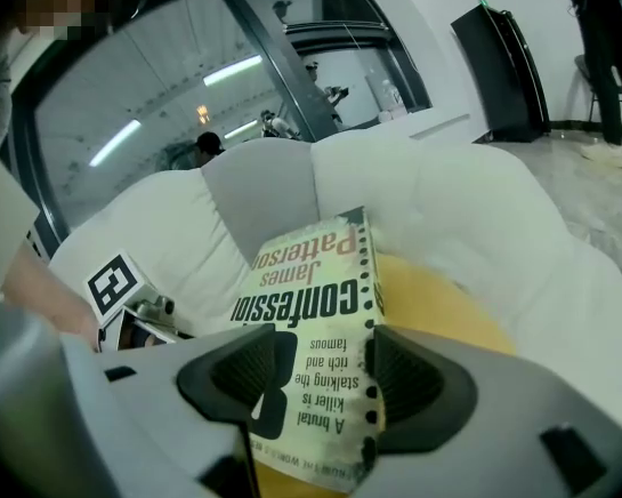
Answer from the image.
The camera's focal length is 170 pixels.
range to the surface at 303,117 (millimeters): 737
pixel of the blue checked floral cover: not in frame
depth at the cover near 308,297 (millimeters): 134
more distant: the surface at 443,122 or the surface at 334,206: surface at 443,122
